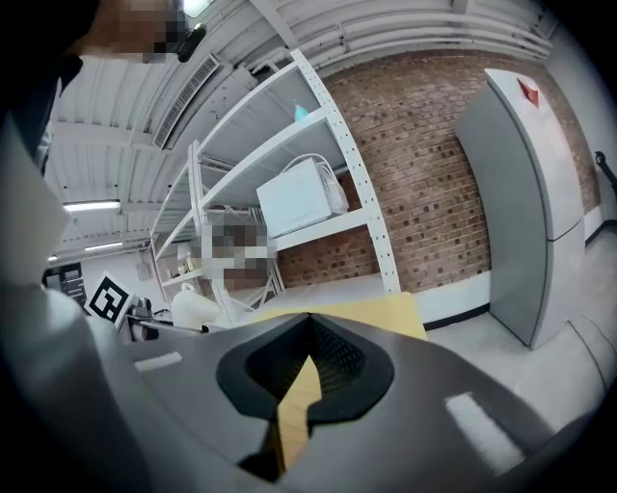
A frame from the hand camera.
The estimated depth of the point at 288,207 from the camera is 56 centimetres.
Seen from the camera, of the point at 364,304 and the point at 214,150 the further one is the point at 214,150.
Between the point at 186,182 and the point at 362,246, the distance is 159 centimetres.
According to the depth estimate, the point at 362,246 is 106 centimetres from the camera.
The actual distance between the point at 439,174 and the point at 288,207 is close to 107 centimetres.
